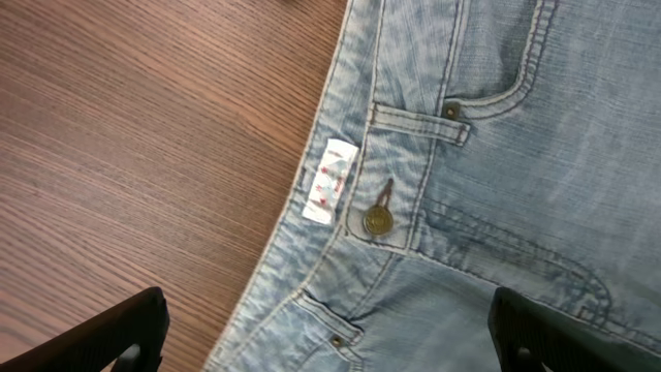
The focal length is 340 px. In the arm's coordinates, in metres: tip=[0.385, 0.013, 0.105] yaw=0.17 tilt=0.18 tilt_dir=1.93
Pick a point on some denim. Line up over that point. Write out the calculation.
Denim: pixel (524, 205)
Spot straight below the gripper: (336, 190)
Offset right in the image: about 0.114 m
Offset up in the image: about -0.006 m
Image right, in the arm's axes = (cos(yaw), sin(yaw)) = (cos(0.17), sin(0.17)) = (0.986, 0.169)
Image up, in the arm's axes = (-sin(yaw), cos(yaw)) = (-0.169, 0.986)
Move = offset right * image right + offset up * image up = 0.114 * (0.986, 0.169) + (-0.006) * (-0.169, 0.986) = (0.113, 0.013) m
New position = tip + move = (0.385, 0.013) + (0.113, 0.013) = (0.498, 0.026) m
Length of the move = sqrt(0.113^2 + 0.013^2) = 0.114 m
Lined up before the move (within 0.02 m)? 0.114 >= 0.02, so no
